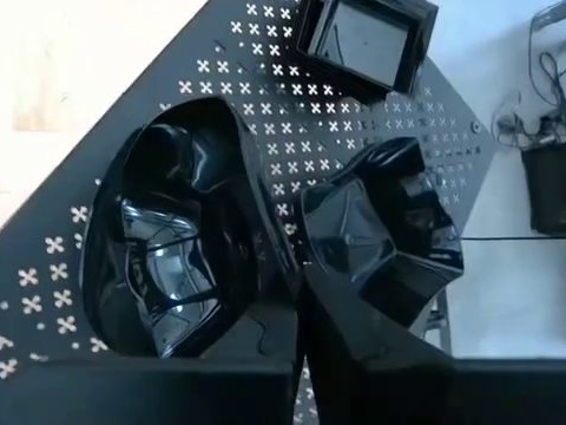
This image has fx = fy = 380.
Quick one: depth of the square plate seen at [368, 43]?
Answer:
about 21.4 cm
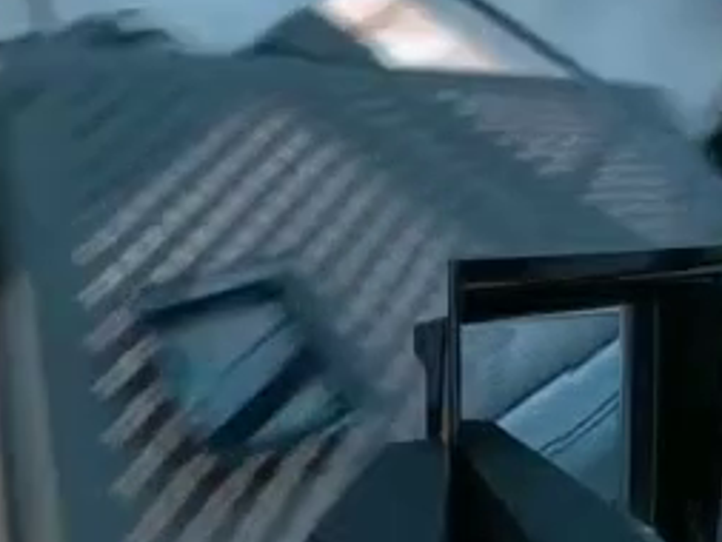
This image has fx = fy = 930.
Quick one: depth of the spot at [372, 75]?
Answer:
about 38.6 cm
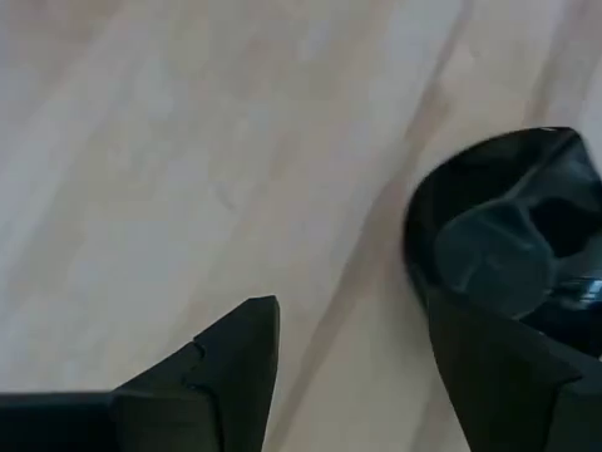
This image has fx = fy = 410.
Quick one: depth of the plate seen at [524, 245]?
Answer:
about 14.2 cm
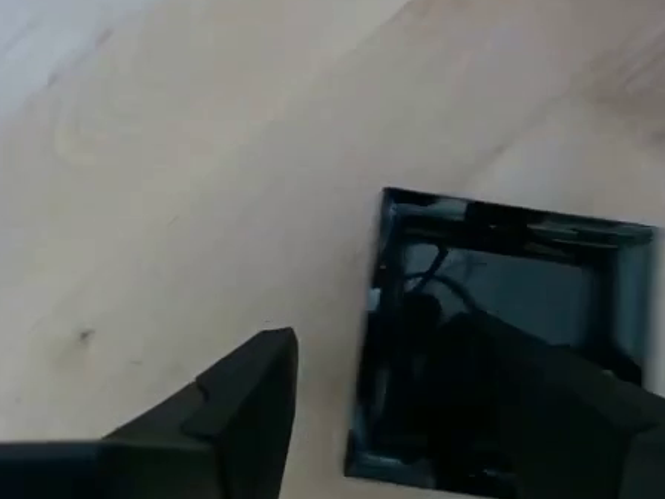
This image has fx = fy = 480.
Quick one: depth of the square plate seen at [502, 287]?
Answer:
about 11.2 cm
